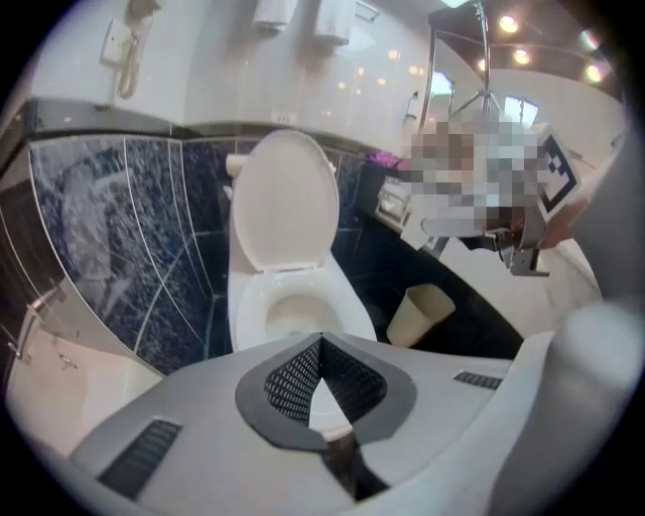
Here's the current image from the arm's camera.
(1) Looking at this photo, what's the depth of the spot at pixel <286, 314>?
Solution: 21.1 in.
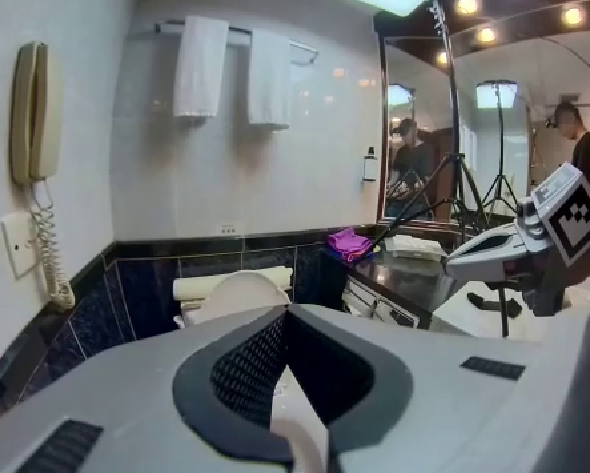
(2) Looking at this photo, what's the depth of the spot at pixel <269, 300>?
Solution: 24.8 in.
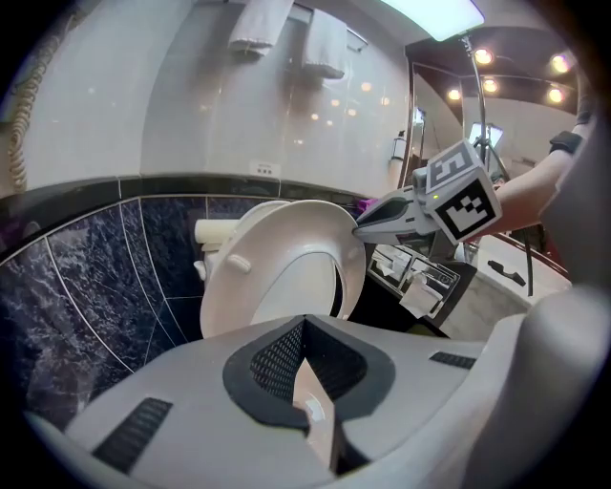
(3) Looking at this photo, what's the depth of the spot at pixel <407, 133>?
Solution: 24.0 in.
